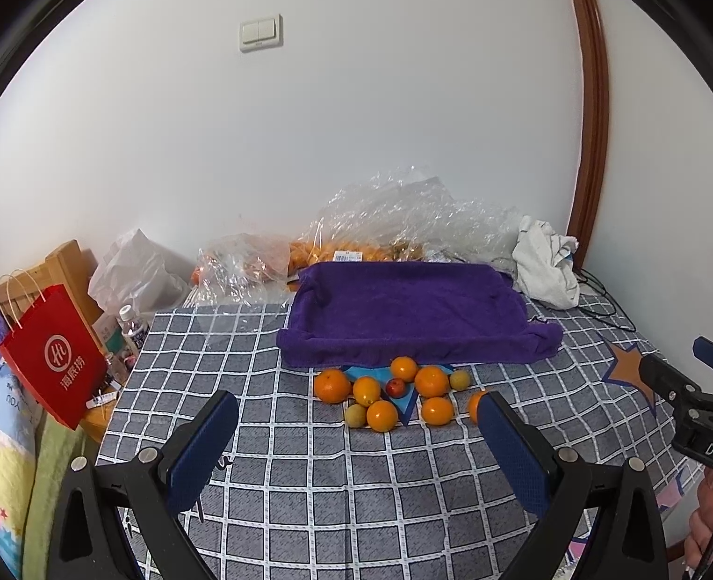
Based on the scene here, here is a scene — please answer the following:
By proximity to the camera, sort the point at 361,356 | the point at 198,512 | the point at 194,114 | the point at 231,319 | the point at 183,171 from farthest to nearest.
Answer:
1. the point at 183,171
2. the point at 194,114
3. the point at 231,319
4. the point at 361,356
5. the point at 198,512

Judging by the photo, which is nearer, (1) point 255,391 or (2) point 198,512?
(2) point 198,512

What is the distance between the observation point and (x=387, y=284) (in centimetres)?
50.9

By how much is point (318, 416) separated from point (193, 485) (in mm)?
246

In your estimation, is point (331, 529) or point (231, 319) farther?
point (231, 319)

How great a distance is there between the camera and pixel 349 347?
1.122ft

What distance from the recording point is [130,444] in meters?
0.228

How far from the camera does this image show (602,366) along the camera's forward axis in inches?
12.38

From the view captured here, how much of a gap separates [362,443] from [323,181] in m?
0.505

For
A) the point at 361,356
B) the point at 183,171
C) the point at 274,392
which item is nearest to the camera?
the point at 274,392

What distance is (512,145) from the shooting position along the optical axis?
544mm

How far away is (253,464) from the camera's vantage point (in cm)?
23.9

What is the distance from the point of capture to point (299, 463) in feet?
0.803

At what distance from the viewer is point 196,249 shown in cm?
63.4

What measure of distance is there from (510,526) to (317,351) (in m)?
0.295

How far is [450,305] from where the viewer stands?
17.91 inches

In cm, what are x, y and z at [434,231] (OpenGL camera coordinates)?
(16.1, 12.1, -57.3)

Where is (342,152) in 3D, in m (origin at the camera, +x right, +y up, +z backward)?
(-0.028, 0.286, -0.552)

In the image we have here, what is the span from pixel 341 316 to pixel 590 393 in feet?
1.276

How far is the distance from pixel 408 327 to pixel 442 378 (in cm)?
11.9

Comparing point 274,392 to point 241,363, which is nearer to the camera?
point 274,392

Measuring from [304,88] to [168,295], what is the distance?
1.761ft

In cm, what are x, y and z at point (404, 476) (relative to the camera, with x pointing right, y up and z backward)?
(4.6, -17.7, -23.2)
